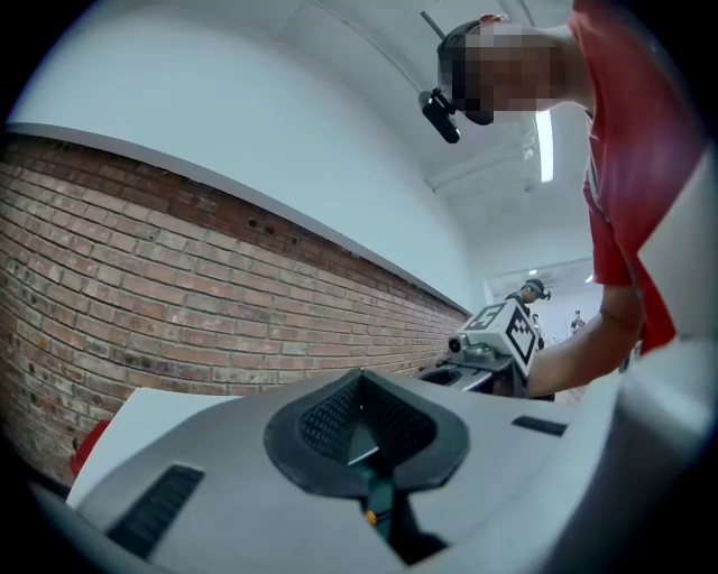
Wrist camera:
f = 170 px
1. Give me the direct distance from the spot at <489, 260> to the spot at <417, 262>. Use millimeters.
2443
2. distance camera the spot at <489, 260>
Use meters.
2.695
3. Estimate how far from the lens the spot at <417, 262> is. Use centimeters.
128.8
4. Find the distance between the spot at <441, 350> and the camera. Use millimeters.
1776
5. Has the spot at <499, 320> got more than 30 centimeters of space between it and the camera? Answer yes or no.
no
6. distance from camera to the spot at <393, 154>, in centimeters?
136.3
